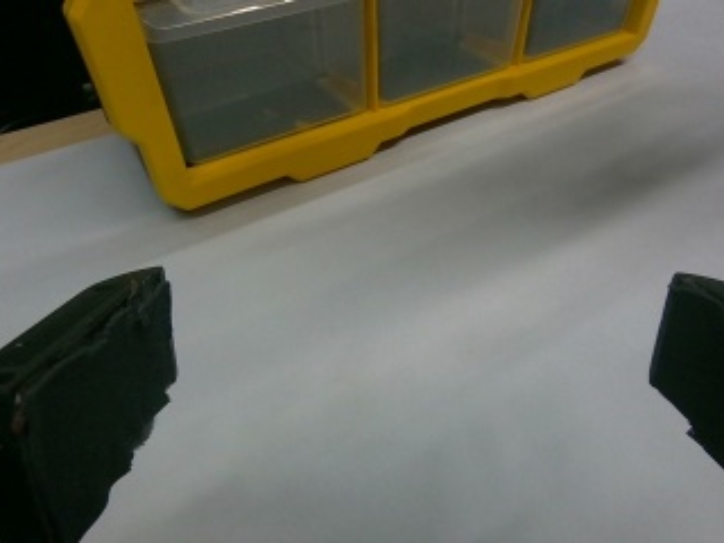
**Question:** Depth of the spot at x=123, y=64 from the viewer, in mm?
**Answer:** Approximately 207 millimeters.

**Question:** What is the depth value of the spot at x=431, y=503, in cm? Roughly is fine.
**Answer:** Approximately 16 centimeters.

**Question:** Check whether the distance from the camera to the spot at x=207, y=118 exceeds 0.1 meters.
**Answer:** Yes.

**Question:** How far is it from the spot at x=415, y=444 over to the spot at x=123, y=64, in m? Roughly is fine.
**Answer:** Approximately 0.19 meters.

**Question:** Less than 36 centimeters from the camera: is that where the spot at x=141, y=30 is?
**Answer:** Yes.

